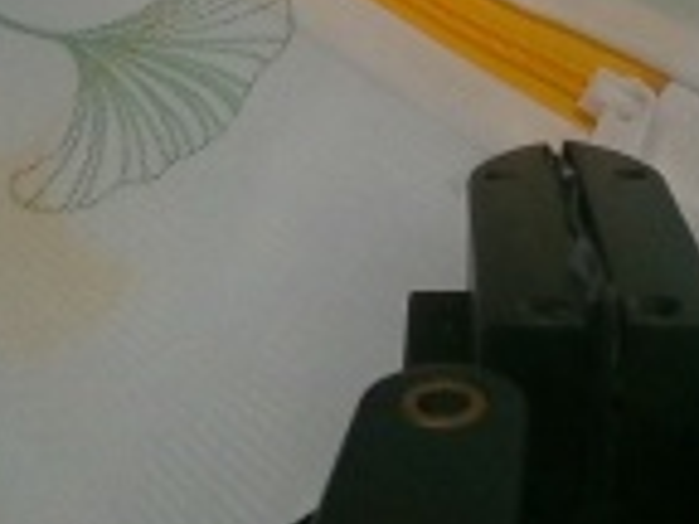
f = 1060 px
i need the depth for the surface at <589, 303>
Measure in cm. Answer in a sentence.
The surface at <589, 303> has a depth from the camera of 7.4 cm.
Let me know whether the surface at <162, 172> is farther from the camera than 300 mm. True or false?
false
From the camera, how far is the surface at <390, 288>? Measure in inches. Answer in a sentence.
From the lens, the surface at <390, 288> is about 5.3 in away.
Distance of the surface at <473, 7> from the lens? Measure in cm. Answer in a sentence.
The surface at <473, 7> is at a depth of 14.8 cm.
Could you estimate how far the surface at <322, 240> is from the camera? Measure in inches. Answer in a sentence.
From the viewpoint of this photo, the surface at <322, 240> is 5.6 in away.
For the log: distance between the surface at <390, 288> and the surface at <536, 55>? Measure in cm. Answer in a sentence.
The Euclidean distance from the surface at <390, 288> to the surface at <536, 55> measures 3.8 cm.
